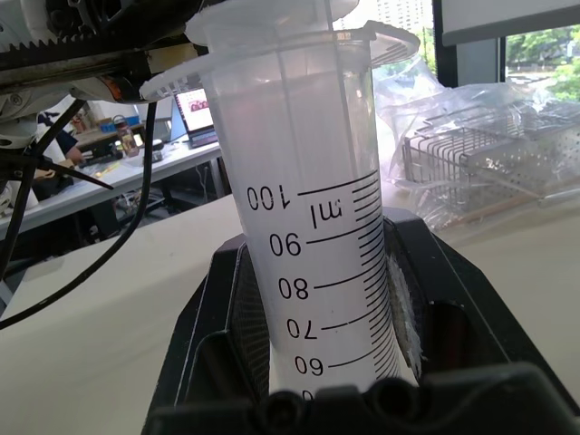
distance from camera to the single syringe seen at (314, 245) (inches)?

2.9

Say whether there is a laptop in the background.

Yes, there is an open laptop on a desk in the background.

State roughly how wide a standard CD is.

A standard CD is about 12 centimetres across.

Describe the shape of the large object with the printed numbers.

A long cylinder

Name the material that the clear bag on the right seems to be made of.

Thin clear plastic

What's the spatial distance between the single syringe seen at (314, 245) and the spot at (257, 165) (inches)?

0.8

